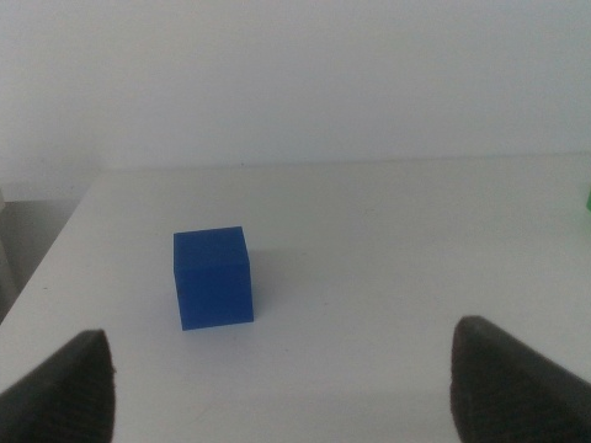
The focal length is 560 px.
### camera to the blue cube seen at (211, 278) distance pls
35.9 centimetres.

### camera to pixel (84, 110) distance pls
60.9 centimetres.

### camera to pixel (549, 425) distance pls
8.2 centimetres.

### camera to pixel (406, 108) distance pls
60.9 centimetres.

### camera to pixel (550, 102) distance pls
60.5 centimetres.

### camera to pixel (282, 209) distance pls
54.5 centimetres.

